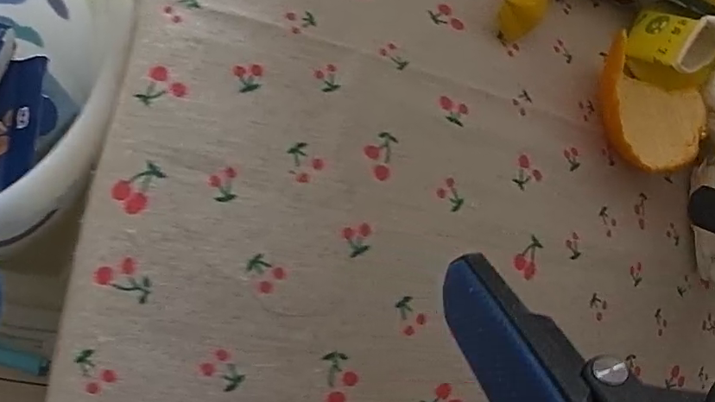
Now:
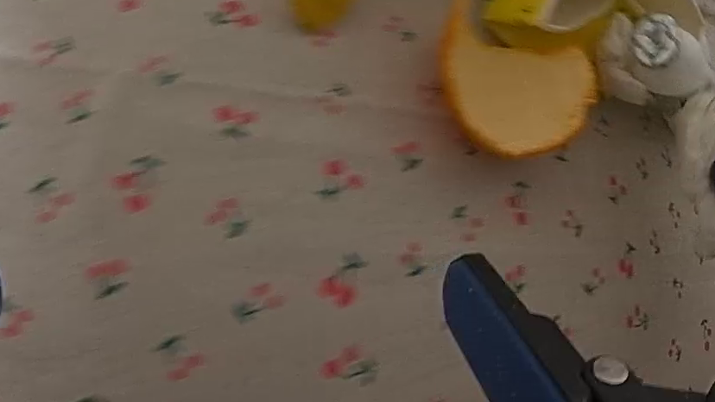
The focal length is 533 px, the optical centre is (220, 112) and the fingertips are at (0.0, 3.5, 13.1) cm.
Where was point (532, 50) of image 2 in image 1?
[658, 85]
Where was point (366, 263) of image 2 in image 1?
[543, 245]
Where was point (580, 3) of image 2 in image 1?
[699, 52]
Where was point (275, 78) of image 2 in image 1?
[479, 77]
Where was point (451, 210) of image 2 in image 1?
[598, 209]
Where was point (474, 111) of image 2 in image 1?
[627, 129]
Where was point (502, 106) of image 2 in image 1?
[638, 128]
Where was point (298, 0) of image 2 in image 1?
[501, 14]
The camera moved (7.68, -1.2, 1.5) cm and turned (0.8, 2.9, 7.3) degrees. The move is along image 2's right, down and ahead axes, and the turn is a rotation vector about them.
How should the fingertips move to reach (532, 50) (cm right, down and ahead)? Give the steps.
Match in image 1: (658, 85)
Lens distortion: too large to triangulate
Depth ~ 21.4 cm
Right of the camera ~ 14.4 cm
Down from the camera ~ -2.8 cm
From the fingertips = (right, down, depth) - fingertips = (14.4, -2.8, 21.4) - (0.0, 3.5, 13.1) = (14.4, -6.3, 8.3) cm
Between the fingers? no
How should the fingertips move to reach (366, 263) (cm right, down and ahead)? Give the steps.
Match in image 1: (543, 245)
Lens distortion: too large to triangulate
Depth ~ 17.2 cm
Right of the camera ~ 5.0 cm
Down from the camera ~ 5.2 cm
From the fingertips = (right, down, depth) - fingertips = (5.0, 5.2, 17.2) - (0.0, 3.5, 13.1) = (5.0, 1.7, 4.1) cm
Between the fingers? no
